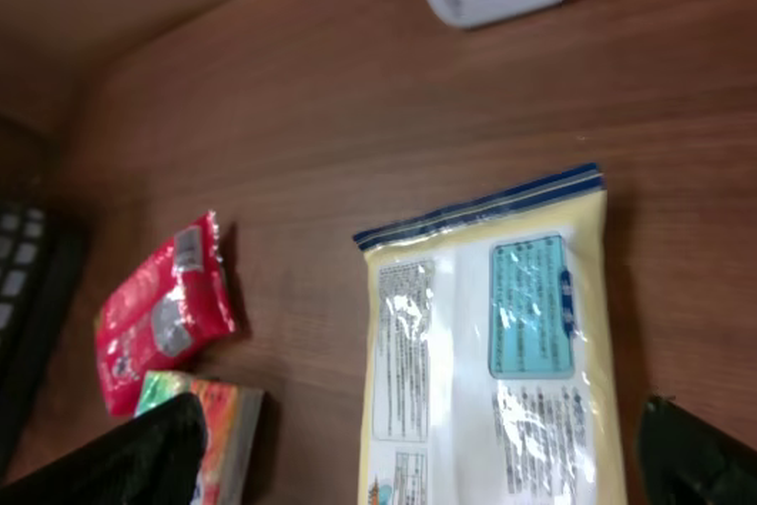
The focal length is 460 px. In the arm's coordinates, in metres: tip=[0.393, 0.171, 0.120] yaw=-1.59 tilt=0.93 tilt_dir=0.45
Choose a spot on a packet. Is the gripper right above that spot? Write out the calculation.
Packet: pixel (489, 420)
Spot straight below the gripper: (555, 422)
Gap right in the image ≈ -0.027 m
Gap up in the image ≈ 0.000 m
Image right, in the arm's axes = (cos(yaw), sin(yaw)) = (cos(-1.59), sin(-1.59)) = (-0.019, -1.000)
Image up, in the arm's axes = (-sin(yaw), cos(yaw)) = (1.000, -0.019)
Move = gap right × image right + gap up × image up = -0.027 × (-0.019, -1.000) + 0.000 × (1.000, -0.019) = (0.001, 0.027) m
Target = tip + move = (0.393, 0.171) + (0.001, 0.027) = (0.394, 0.198) m
Length of the move = √(0.001² + 0.027²) = 0.027 m
Lined up (within 0.02 m)? 0.027 ≥ 0.02, so no
